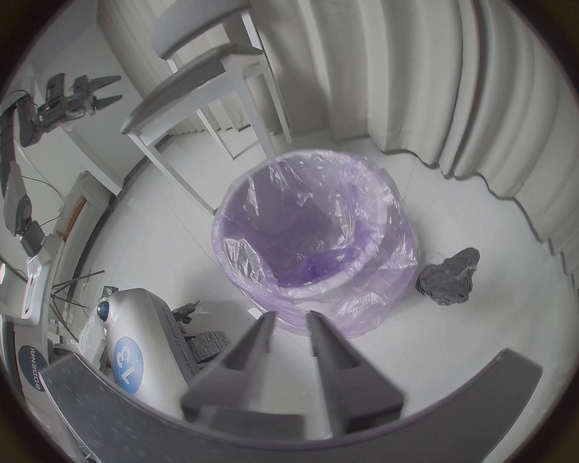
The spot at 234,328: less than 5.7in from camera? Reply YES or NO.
NO
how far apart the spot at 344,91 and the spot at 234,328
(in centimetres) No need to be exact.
81
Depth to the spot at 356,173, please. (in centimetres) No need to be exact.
19
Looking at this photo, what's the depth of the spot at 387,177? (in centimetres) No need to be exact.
16
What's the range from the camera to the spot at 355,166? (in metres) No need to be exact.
0.19
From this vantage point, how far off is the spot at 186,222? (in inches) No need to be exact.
25
